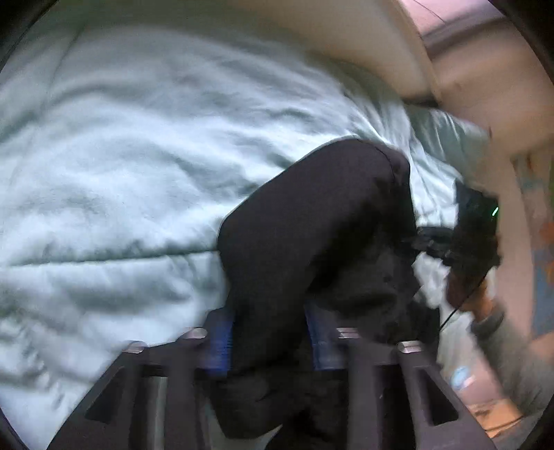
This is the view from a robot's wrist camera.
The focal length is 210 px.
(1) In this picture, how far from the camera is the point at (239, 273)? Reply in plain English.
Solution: Somewhere near 110mm.
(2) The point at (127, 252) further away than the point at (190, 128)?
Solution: no
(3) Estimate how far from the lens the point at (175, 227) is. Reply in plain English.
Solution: Roughly 108mm.
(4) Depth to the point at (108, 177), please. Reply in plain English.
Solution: Roughly 85mm from the viewpoint.
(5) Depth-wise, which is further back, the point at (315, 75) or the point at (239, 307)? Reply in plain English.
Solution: The farther one is the point at (315, 75).
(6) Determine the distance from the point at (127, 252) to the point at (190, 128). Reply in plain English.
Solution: roughly 89mm
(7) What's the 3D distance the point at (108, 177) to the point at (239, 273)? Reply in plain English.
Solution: Estimated: 89mm.
